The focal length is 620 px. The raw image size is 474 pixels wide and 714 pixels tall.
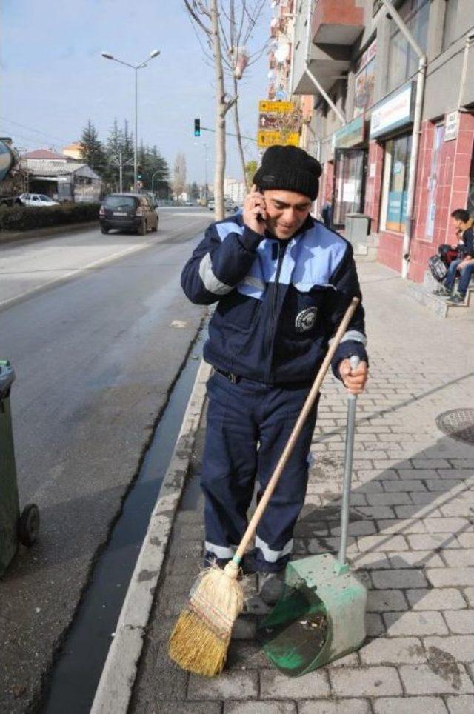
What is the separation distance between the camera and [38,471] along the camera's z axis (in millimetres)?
4363

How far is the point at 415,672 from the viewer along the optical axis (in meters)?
2.45

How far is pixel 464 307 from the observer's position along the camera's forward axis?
928 centimetres

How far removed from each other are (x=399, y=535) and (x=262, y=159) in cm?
218

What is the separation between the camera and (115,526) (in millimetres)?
3760

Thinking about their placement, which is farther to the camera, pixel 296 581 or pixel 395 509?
pixel 395 509

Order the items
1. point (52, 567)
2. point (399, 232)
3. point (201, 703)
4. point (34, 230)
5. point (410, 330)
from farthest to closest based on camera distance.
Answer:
point (34, 230) → point (399, 232) → point (410, 330) → point (52, 567) → point (201, 703)

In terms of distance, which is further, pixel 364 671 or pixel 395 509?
pixel 395 509

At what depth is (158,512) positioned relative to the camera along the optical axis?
3.69 metres

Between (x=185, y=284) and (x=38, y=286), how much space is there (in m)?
10.5

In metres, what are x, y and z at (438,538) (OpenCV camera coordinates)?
(1.11, 1.00, 3.42)

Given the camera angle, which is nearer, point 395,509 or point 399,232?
point 395,509

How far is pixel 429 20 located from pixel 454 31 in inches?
50.6

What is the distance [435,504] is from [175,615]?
1797 mm

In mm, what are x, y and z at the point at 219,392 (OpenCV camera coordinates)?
(-76, 154, 2723)

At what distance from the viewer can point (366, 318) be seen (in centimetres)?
944

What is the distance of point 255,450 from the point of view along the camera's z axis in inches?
110

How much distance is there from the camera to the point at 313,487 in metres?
4.02

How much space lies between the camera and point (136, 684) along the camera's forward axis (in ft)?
7.94

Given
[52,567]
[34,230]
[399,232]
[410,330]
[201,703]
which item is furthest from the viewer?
[34,230]

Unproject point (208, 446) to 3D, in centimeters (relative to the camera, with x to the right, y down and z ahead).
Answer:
(-13, 40, 279)

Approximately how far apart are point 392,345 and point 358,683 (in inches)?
229

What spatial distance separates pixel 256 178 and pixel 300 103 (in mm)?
31017
